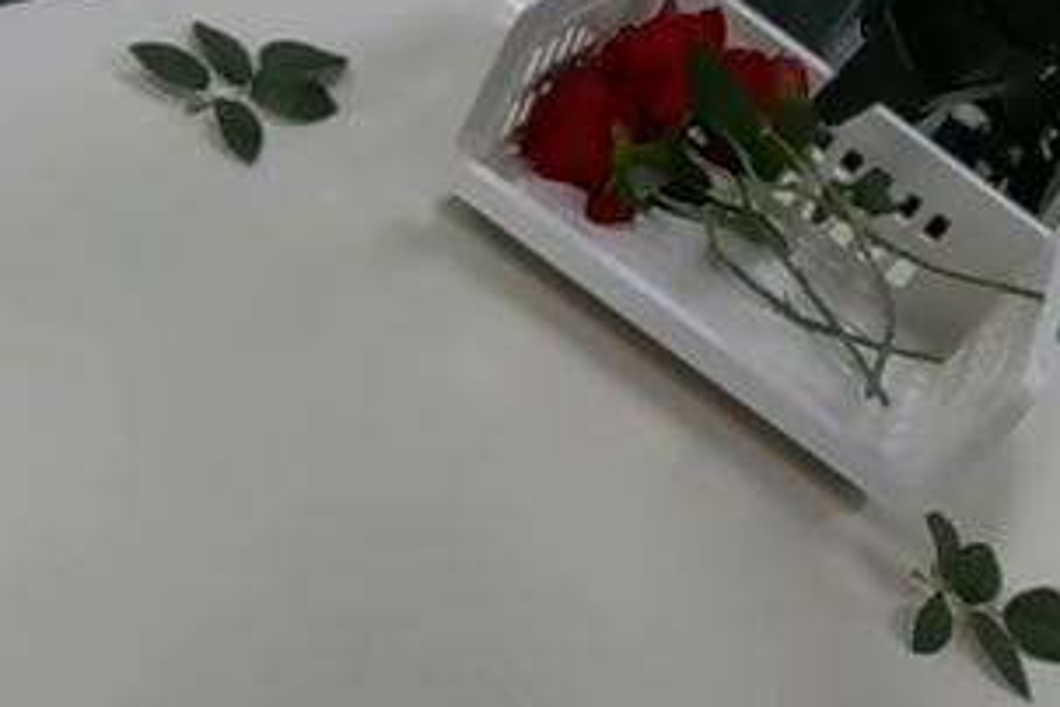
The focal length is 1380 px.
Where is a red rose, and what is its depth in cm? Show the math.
Pixel: (571, 124)
Edge pixels: (558, 178), (589, 67)
Apparent span = sqrt((589 - 558)^2 + (178 - 67)^2) = 115 px
Real span: about 7.0 cm
Distance from the camera = focal length * real span / apparent span = 1380 * 7.0 / 115 = 84.0 cm
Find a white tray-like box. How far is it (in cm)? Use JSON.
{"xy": [991, 358], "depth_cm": 84.4}
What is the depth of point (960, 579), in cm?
80.5
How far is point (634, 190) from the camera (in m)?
0.871
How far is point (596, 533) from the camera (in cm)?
68.7
